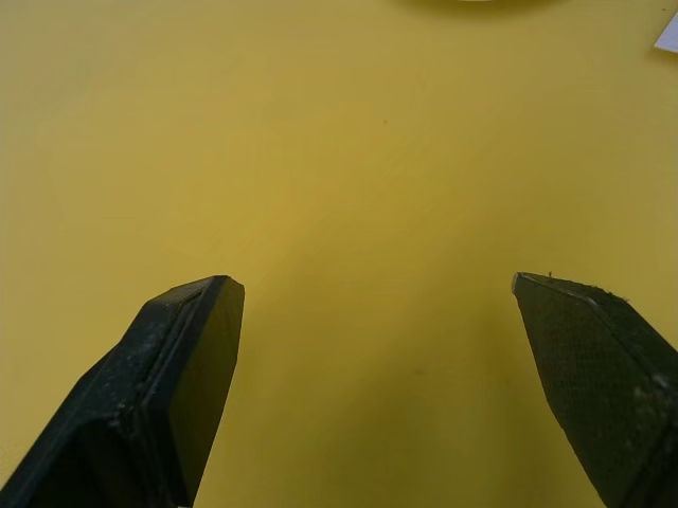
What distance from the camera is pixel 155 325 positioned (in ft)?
0.226

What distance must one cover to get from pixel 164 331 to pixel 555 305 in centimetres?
7.3

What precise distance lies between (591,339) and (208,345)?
6.6cm

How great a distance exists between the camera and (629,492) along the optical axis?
62 mm

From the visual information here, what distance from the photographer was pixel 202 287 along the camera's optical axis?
83 millimetres

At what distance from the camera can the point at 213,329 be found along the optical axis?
76 mm

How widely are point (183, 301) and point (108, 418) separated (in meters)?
0.026

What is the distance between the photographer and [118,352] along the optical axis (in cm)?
6.4

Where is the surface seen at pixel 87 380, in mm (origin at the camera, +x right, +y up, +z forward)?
(-37, -19, 61)

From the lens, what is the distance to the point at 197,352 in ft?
0.222

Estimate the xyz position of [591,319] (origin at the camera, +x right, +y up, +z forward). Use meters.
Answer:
(0.044, -0.012, 0.071)

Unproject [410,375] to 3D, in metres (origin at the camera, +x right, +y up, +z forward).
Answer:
(0.019, -0.033, 0.111)

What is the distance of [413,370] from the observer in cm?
11.2

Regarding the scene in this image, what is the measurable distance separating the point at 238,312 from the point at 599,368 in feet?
0.240

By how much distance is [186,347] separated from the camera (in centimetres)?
6.6

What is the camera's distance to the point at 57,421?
56mm

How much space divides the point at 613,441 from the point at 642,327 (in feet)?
0.062

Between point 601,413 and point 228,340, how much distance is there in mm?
70
